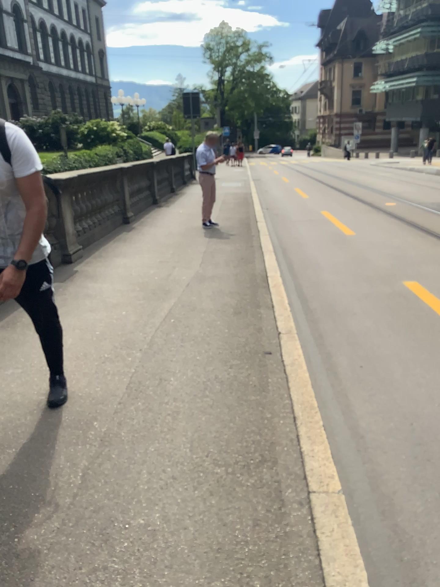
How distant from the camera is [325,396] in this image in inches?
118

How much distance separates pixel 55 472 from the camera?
218 centimetres

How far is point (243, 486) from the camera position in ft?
6.84

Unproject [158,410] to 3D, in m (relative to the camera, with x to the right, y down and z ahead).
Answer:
(-0.34, 0.68, 2.68)

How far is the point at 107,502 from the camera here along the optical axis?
2.00 meters

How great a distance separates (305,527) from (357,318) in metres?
2.57

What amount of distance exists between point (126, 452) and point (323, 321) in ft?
7.83

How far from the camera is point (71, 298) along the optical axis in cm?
459

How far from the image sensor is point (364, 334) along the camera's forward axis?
3873 mm

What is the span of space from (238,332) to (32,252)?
1.83 m

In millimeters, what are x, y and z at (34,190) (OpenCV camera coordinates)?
(-881, -461, 2303)

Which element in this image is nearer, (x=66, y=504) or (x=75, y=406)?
(x=66, y=504)

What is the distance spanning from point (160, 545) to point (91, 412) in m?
1.03

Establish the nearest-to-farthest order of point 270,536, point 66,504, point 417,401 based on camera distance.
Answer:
point 270,536, point 66,504, point 417,401

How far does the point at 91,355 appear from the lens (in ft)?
11.0

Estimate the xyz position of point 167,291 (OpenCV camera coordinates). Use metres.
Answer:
(-0.51, 0.04, 4.75)

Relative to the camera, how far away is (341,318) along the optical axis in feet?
13.9

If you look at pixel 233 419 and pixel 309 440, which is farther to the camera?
pixel 233 419

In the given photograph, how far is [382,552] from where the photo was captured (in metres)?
1.86

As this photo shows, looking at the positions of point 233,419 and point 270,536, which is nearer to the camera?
point 270,536

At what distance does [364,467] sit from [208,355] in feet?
4.44

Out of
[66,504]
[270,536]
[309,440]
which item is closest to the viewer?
[270,536]

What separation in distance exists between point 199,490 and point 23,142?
1.73m
